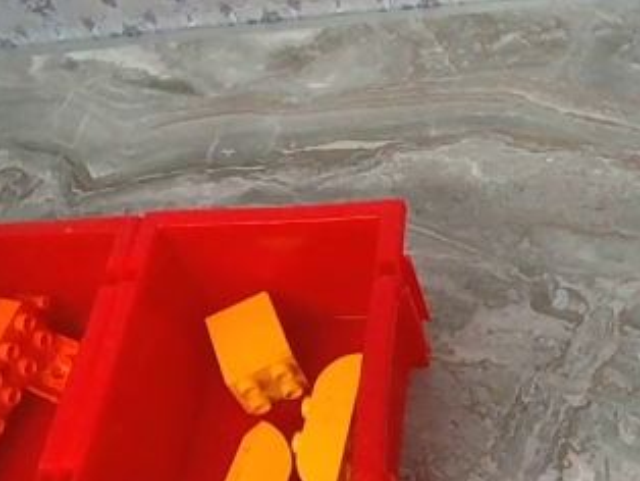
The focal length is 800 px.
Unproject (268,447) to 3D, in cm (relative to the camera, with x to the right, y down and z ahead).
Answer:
(-2.1, 8.4, 32.2)

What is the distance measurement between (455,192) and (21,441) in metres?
0.253

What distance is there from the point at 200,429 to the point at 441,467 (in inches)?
4.47

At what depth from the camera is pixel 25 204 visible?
1.674 feet

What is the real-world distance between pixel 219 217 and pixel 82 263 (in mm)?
80

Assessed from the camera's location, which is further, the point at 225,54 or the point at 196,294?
the point at 225,54

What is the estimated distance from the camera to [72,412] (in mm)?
305

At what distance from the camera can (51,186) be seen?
51.4cm

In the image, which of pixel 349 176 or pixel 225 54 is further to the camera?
pixel 225 54

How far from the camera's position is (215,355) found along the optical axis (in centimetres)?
38.8

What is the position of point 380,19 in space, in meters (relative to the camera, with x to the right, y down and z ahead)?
(0.040, -0.145, 0.524)

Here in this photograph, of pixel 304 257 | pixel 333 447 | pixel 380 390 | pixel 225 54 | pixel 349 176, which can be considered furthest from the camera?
pixel 225 54

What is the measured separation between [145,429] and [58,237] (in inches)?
3.95

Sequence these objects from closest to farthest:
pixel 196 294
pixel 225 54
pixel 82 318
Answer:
1. pixel 196 294
2. pixel 82 318
3. pixel 225 54

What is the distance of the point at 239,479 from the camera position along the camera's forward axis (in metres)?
0.313

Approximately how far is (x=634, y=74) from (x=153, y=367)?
0.984ft

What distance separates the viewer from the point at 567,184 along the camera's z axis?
40.3 cm

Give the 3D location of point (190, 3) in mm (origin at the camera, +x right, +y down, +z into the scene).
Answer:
(-93, -172, 584)

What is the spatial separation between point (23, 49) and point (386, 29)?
289 millimetres

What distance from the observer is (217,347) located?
0.359 metres

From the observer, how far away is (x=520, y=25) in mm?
482

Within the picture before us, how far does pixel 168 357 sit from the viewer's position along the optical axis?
1.150ft

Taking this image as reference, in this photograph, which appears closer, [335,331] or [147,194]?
[335,331]
